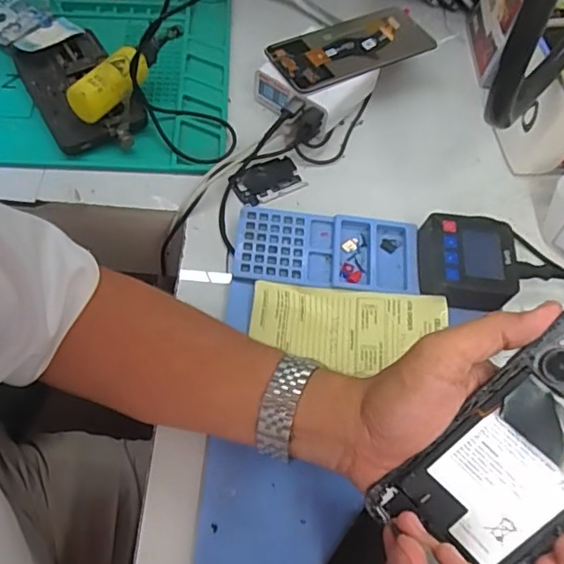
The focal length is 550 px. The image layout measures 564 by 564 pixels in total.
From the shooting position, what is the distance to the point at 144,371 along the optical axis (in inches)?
14.32

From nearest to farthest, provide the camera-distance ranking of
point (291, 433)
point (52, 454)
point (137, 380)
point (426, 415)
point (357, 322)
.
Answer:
point (426, 415) → point (291, 433) → point (137, 380) → point (357, 322) → point (52, 454)

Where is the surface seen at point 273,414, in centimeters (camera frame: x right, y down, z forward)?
(-0.6, 7.9, 32.5)

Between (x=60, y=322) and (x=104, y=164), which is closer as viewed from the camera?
(x=60, y=322)

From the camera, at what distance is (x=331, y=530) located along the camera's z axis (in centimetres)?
36.7

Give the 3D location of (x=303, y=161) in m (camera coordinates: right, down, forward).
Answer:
(0.017, -0.113, 0.527)

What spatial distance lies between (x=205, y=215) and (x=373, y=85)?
0.220 m

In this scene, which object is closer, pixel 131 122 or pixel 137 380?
pixel 137 380

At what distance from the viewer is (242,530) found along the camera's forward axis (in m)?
0.360

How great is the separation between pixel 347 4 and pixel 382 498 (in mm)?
590

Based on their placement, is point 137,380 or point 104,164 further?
point 104,164

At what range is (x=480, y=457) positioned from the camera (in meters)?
0.302

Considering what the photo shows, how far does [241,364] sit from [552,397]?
6.65 inches

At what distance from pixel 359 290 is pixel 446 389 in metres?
0.165

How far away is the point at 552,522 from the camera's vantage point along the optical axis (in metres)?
0.289

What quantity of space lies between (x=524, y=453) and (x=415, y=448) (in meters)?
0.053

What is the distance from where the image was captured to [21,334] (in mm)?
311

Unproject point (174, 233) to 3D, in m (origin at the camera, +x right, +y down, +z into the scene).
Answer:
(-0.100, -0.044, 0.491)

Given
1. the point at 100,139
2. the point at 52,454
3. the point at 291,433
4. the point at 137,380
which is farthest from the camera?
the point at 52,454

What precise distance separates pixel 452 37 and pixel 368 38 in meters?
0.176

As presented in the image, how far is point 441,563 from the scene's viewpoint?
26.8cm

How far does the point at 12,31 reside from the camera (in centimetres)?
56.4

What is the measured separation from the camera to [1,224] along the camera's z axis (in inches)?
11.80
